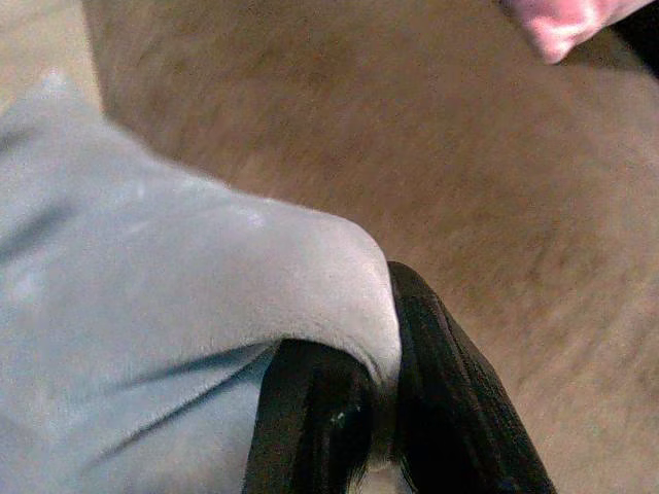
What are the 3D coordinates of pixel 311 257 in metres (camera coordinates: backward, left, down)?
(-0.072, 0.003, 0.003)

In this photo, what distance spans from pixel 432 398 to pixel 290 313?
0.082 ft

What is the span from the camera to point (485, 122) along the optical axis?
24.5 cm

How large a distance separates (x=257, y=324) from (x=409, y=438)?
3.0cm

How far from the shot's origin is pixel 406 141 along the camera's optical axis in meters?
0.223

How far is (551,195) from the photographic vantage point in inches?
9.36

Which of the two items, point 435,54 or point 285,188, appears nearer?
point 285,188

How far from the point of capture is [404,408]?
6.5 centimetres

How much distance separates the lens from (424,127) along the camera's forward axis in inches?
9.06

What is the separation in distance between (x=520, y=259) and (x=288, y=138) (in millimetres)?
133

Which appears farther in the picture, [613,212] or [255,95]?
[613,212]

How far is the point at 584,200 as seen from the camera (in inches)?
9.76

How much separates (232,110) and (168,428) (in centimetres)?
16.3

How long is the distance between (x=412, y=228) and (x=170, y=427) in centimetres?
14.7

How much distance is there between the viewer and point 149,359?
87mm

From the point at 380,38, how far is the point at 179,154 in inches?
5.40

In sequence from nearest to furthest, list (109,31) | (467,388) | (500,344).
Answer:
(467,388) < (500,344) < (109,31)

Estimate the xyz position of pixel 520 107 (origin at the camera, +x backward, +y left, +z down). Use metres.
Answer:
(-0.265, -0.122, -0.086)

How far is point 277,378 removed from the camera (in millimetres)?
63

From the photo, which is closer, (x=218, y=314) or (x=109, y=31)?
(x=218, y=314)

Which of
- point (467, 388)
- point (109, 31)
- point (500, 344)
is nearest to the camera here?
point (467, 388)

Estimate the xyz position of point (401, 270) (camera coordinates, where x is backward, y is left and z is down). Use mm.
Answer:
(-77, -13, 5)

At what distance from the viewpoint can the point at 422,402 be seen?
6.1 centimetres
